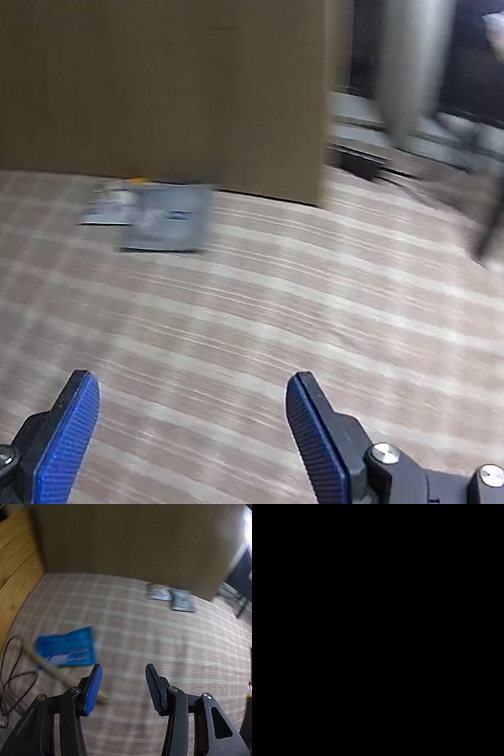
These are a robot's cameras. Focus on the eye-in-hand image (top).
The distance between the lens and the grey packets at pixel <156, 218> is 32.2 centimetres.
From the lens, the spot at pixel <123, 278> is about 29.3 centimetres away.
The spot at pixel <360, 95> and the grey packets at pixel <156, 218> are 25.0 centimetres apart.
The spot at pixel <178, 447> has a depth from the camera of 21.5 centimetres.
